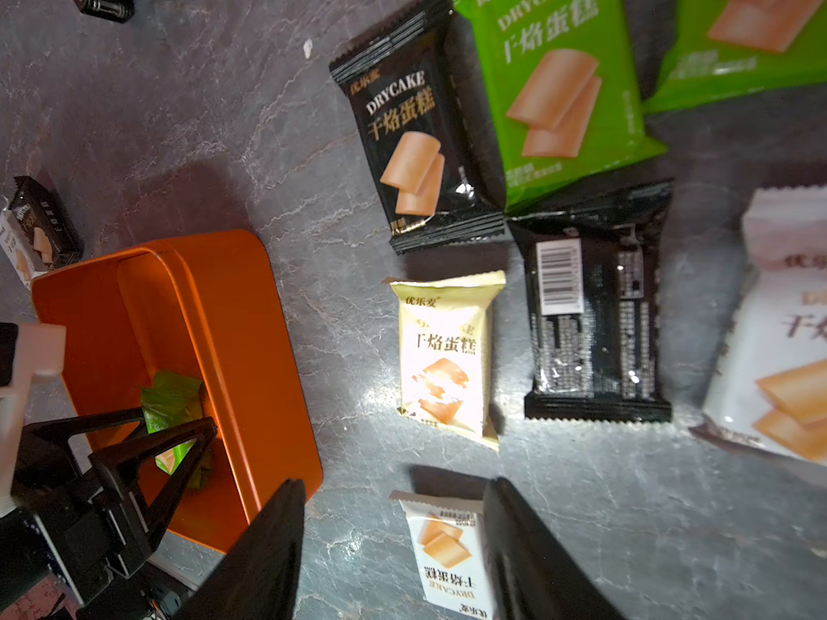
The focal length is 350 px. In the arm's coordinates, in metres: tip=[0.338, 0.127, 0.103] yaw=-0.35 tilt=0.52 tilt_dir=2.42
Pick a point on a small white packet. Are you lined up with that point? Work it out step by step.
Small white packet: pixel (443, 520)
Where the gripper would land: (471, 378)
Gap right in the image ≈ -0.011 m
Gap up in the image ≈ -0.084 m
Image right, in the arm's axes = (cos(yaw), sin(yaw)) = (cos(-0.35), sin(-0.35)) = (0.939, -0.343)
Image up, in the arm's axes = (-sin(yaw), cos(yaw)) = (0.343, 0.939)
Move = gap right × image right + gap up × image up = -0.011 × (0.939, -0.343) + (-0.084) × (0.343, 0.939) = (-0.039, -0.075) m
Target = tip + move = (0.338, 0.127) + (-0.039, -0.075) = (0.299, 0.052) m
Length of the move = √((-0.039)² + (-0.075)²) = 0.085 m
Lined up (within 0.02 m)? 0.085 ≥ 0.02, so no
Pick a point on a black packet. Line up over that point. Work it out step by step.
Black packet: pixel (587, 246)
Where the gripper would land: (471, 378)
Gap right in the image ≈ 0.039 m
Gap up in the image ≈ 0.059 m
Image right, in the arm's axes = (cos(yaw), sin(yaw)) = (cos(-0.35), sin(-0.35)) = (0.939, -0.343)
Image up, in the arm's axes = (-sin(yaw), cos(yaw)) = (0.343, 0.939)
Move = gap right × image right + gap up × image up = 0.039 × (0.939, -0.343) + 0.059 × (0.343, 0.939) = (0.057, 0.042) m
Target = tip + move = (0.338, 0.127) + (0.057, 0.042) = (0.395, 0.169) m
Length of the move = √(0.057² + 0.042²) = 0.071 m
Lined up to begin with (within 0.02 m)? 0.071 ≥ 0.02, so no
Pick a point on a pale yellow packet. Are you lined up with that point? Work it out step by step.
Pale yellow packet: pixel (446, 308)
Where the gripper would land: (471, 378)
Gap right in the image ≈ -0.013 m
Gap up in the image ≈ 0.030 m
Image right, in the arm's axes = (cos(yaw), sin(yaw)) = (cos(-0.35), sin(-0.35)) = (0.939, -0.343)
Image up, in the arm's axes = (-sin(yaw), cos(yaw)) = (0.343, 0.939)
Move = gap right × image right + gap up × image up = -0.013 × (0.939, -0.343) + 0.030 × (0.343, 0.939) = (-0.002, 0.033) m
Target = tip + move = (0.338, 0.127) + (-0.002, 0.033) = (0.336, 0.160) m
Length of the move = √((-0.002)² + 0.033²) = 0.033 m
Lined up (within 0.02 m)? 0.033 ≥ 0.02, so no
